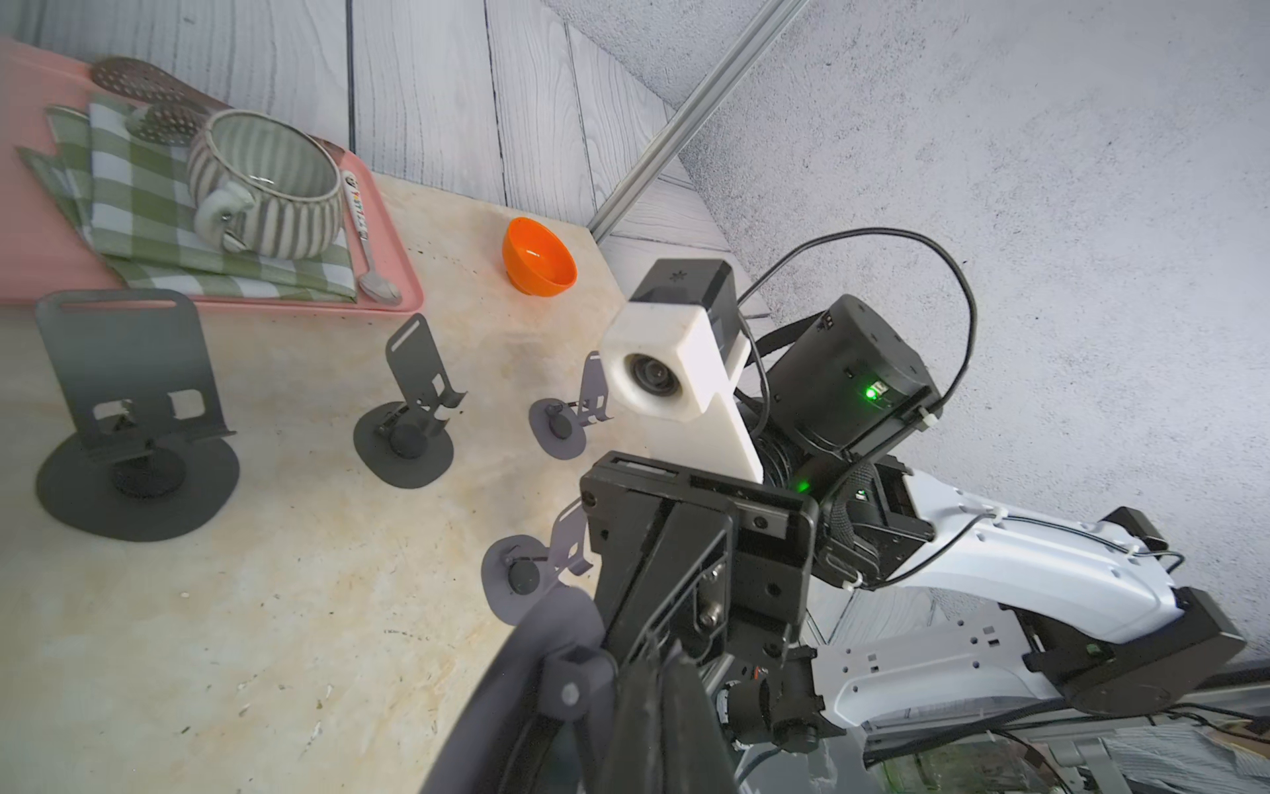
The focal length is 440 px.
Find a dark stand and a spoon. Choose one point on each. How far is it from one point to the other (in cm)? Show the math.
Dark stand: at (139, 478), depth ≈ 28.5 cm
Spoon: at (372, 282), depth ≈ 46.1 cm
Gap across the image ≈ 17.3 cm
Depth gap = 46.1 - 28.5 = 17.6 cm
Straight-line distance = √(gap across the image² + depth gap²) = √(17.3² + 17.6²) = 24.7 cm
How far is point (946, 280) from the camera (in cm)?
61.5
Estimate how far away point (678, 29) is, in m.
0.61
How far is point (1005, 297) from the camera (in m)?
0.58
